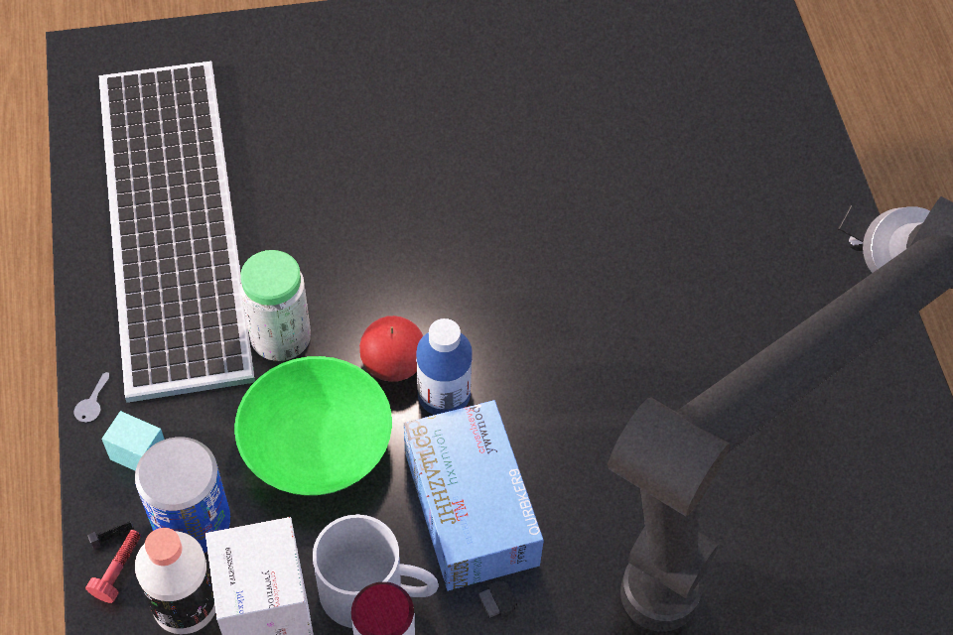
[INFO] the box @ (473, 495) camera distance: 1.39 meters
[INFO] depth at the keyboard @ (173, 234): 1.60 meters
[INFO] the surface at (286, 407) z-depth: 1.49 meters
